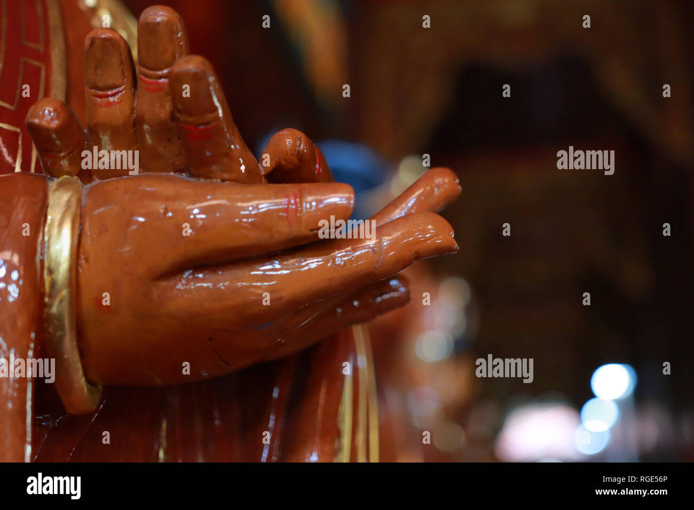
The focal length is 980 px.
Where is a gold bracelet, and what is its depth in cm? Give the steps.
Position in the image: (64, 296)
Edges: (58, 180), (73, 413)
Span in pixels = √((73 − 58)² + (413 − 180)²) = 233 px
True span ≈ 8.0 cm
Distance = focal length × true span ÷ span in pixels = 980 × 8.0 ÷ 233 = 33.6 cm
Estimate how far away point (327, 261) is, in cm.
34.6
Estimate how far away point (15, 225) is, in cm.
33.8
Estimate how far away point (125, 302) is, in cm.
33.6
